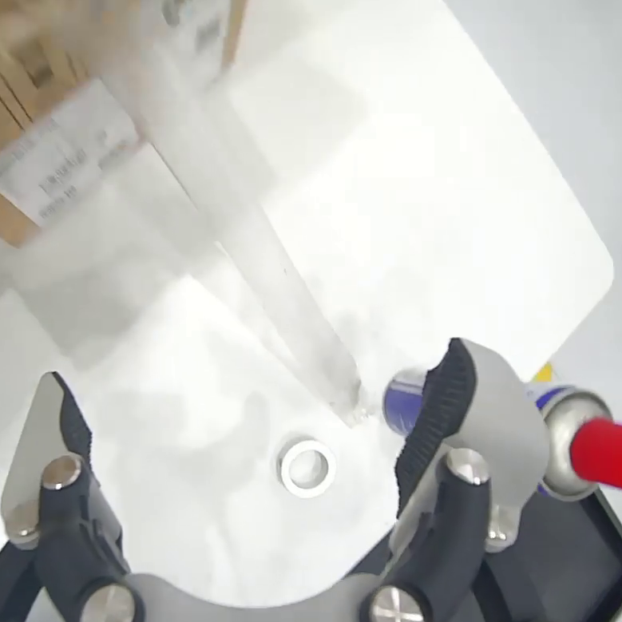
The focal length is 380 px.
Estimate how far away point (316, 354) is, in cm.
33.8
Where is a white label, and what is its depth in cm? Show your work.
Pixel: (62, 156)
Edges: (9, 199), (122, 108)
Apparent size = √((122 - 9)² + (199 - 108)²) = 145 px
True size ≈ 9.2 cm
Distance = focal length · true size / apparent size = 380 · 9.2 / 145 = 24.1 cm
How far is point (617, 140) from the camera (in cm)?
122.2
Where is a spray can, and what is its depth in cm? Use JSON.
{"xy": [595, 449], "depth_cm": 18.5}
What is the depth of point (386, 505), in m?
0.35
